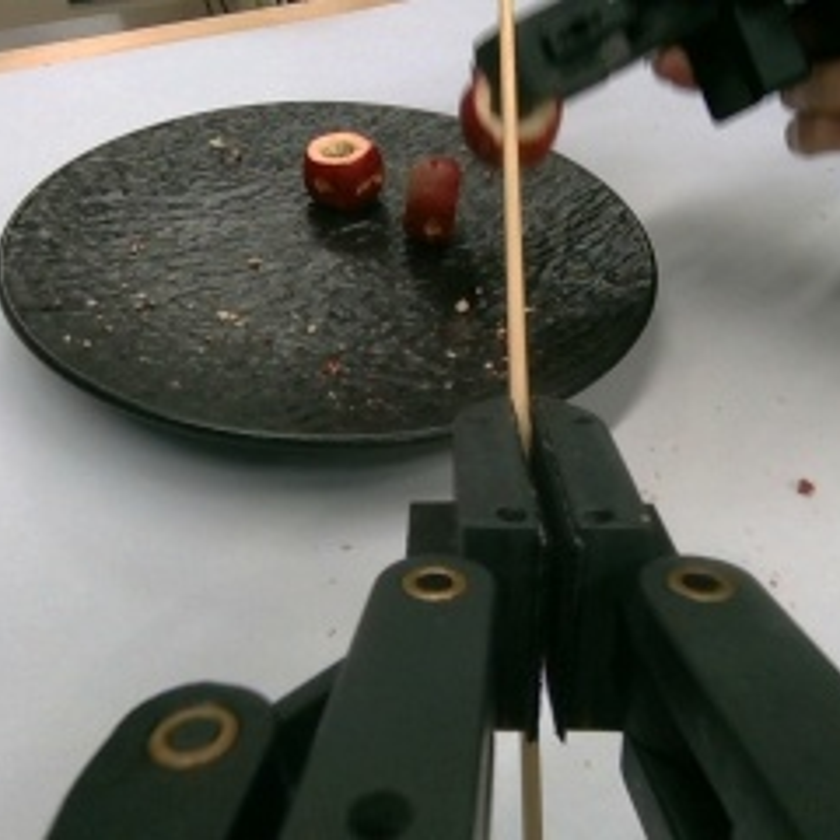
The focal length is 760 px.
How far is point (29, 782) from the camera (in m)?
0.140
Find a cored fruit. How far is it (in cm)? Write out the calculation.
Location: (344, 155)
Opposite edges: (306, 169), (383, 169)
Size in pixels = 383 − 306 = 77 px
Real size ≈ 2.8 cm
Distance = focal length × real size ÷ size in pixels = 760 × 2.8 ÷ 77 = 27.6 cm
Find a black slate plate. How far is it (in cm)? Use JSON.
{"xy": [250, 313], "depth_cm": 23.3}
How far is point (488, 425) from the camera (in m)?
0.099
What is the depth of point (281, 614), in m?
0.171
